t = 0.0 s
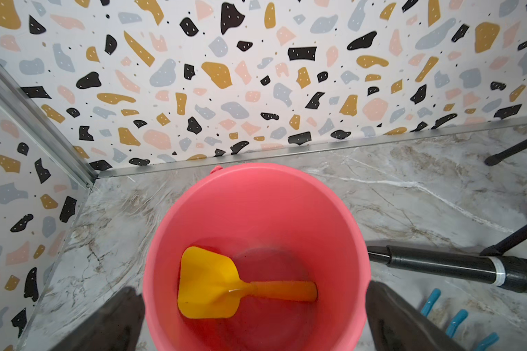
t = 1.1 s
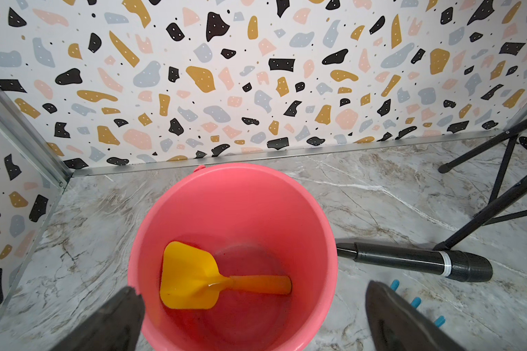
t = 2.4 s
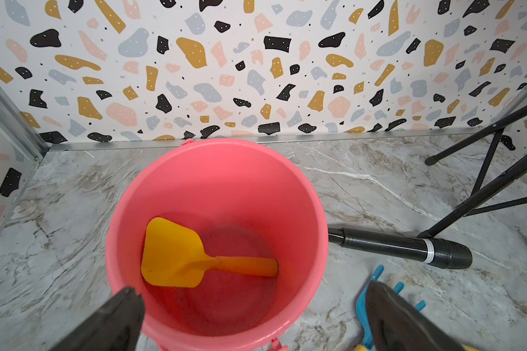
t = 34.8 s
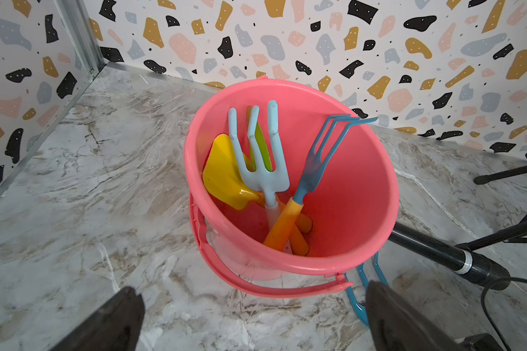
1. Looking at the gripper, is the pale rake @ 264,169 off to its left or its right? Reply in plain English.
Right, judging by the image.
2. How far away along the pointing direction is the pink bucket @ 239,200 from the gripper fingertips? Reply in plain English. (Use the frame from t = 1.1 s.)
Estimated 22.1 centimetres.
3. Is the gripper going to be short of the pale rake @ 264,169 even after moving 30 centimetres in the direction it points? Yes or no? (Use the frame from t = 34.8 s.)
No
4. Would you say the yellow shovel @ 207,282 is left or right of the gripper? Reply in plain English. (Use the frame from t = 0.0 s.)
I'm going with left.
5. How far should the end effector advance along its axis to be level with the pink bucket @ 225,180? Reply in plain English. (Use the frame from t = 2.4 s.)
Approx. 22.4 centimetres.
